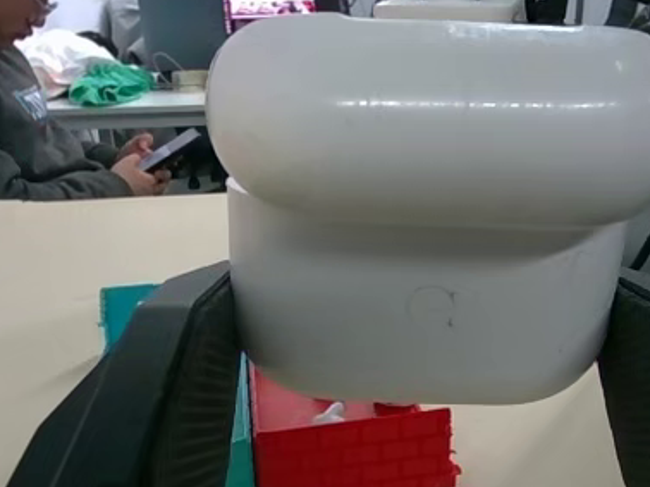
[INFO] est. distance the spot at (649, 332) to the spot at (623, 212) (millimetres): 16
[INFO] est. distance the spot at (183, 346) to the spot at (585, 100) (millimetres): 50
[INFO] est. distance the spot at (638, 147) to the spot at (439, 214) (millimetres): 21
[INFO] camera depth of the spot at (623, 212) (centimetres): 7.1
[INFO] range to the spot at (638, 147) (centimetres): 6.7
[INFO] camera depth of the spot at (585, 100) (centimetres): 6.7
